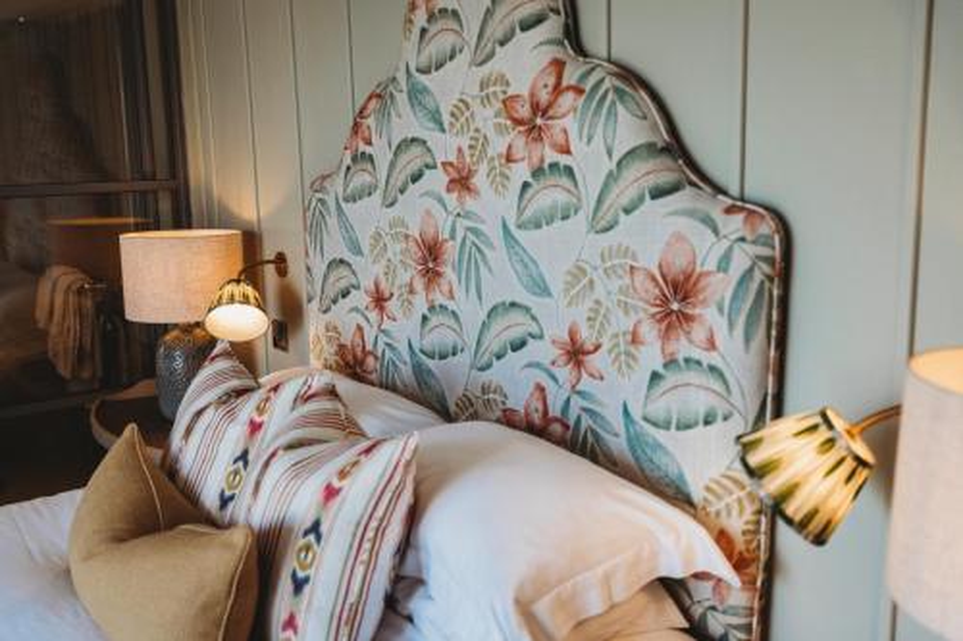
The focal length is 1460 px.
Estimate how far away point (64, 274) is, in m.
3.791
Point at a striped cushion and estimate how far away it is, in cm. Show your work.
Pixel: (297, 493)
Endpoints: (208, 358), (378, 620)
Size in the image = sqrt((378 - 208)^2 + (620 - 358)^2) = 312 px
Physical size ≈ 44.9 cm
Distance = focal length * physical size / size in the image = 1460 * 44.9 / 312 = 210.1 cm
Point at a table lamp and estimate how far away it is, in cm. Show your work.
Pixel: (176, 297)
Endpoints: (168, 418), (182, 230)
Size in the image = sqrt((182 - 168)^2 + (418 - 230)^2) = 189 px
Physical size ≈ 43.2 cm
Distance = focal length * physical size / size in the image = 1460 * 43.2 / 189 = 333.7 cm
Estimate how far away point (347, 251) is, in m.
2.935
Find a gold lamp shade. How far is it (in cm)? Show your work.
Pixel: (809, 470)
Endpoints: (771, 424), (844, 516)
Size in the image = sqrt((844 - 771)^2 + (516 - 424)^2) = 117 px
Physical size ≈ 14.0 cm
Distance = focal length * physical size / size in the image = 1460 * 14.0 / 117 = 174.7 cm
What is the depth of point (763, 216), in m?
2.001
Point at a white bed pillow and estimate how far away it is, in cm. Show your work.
Pixel: (536, 538)
Endpoints: (413, 526), (728, 564)
Size in the image = sqrt((728 - 413)^2 + (564 - 526)^2) = 317 px
Physical size ≈ 44.3 cm
Distance = focal length * physical size / size in the image = 1460 * 44.3 / 317 = 204.0 cm
